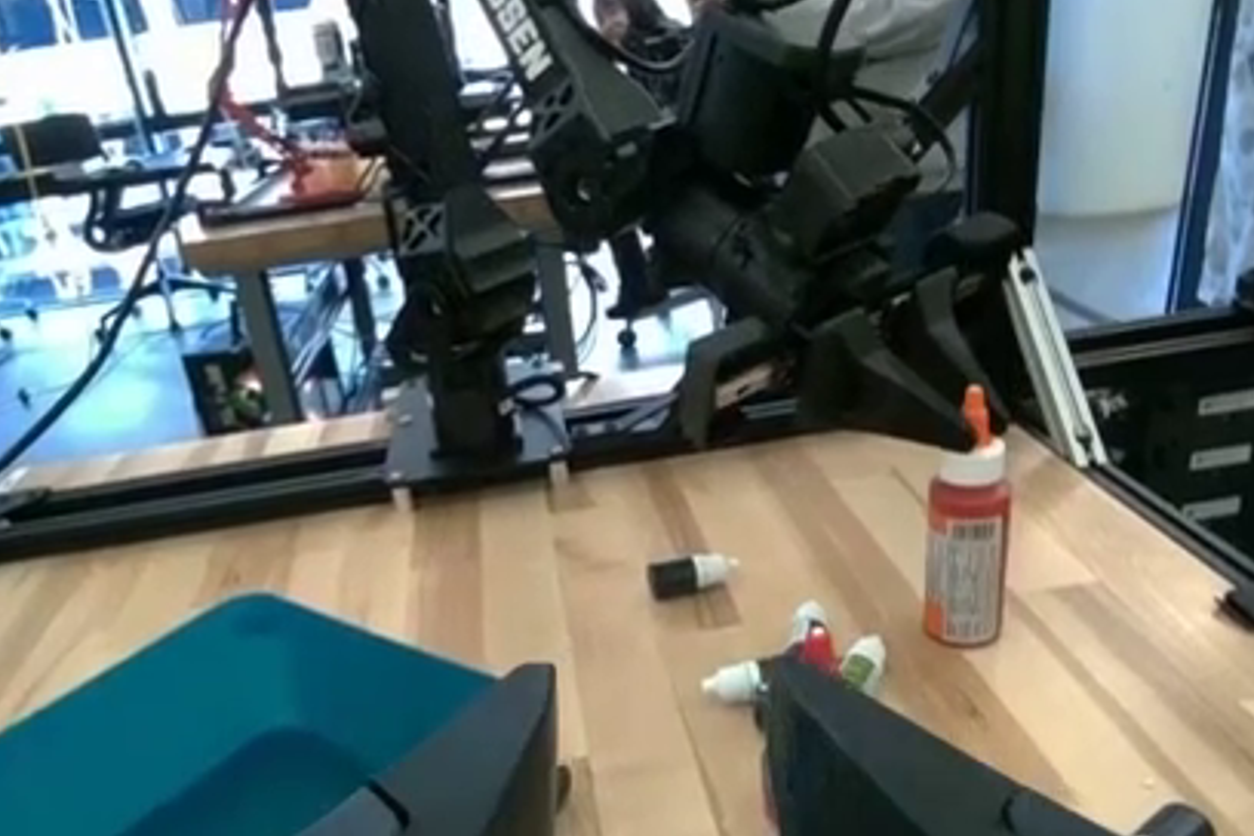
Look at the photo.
What's the minimum gripper opening that fits around the red-orange bottle at column 972, row 484?
=> 33mm
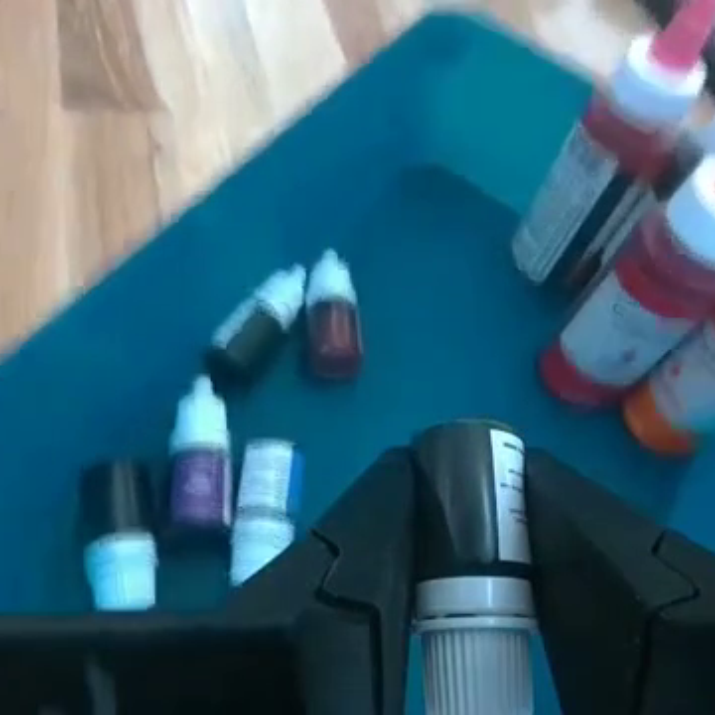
What's the minimum gripper opening that fits around the dark food coloring bottle at column 332, row 316?
=> 18mm
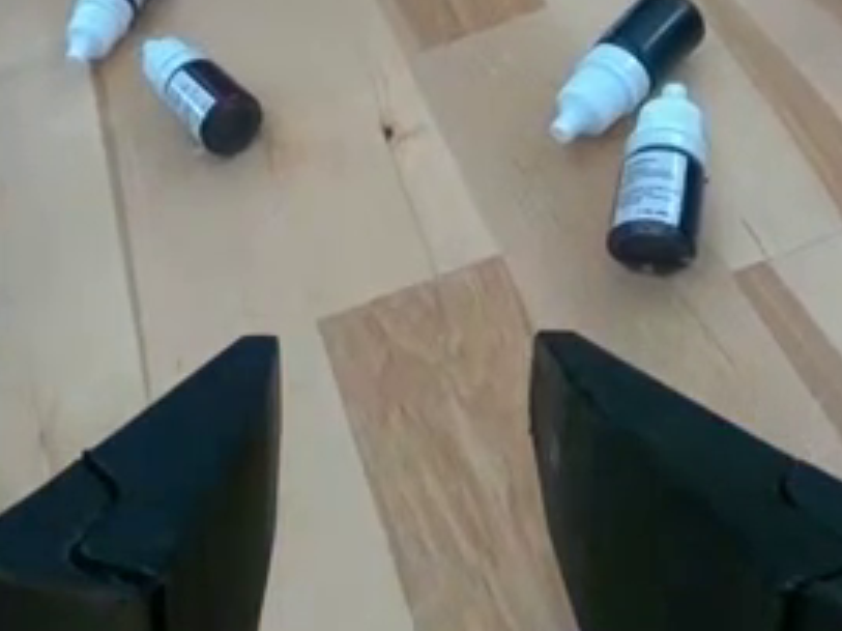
What's the minimum gripper opening that fits around the dark bottle at column 663, row 181?
=> 18mm
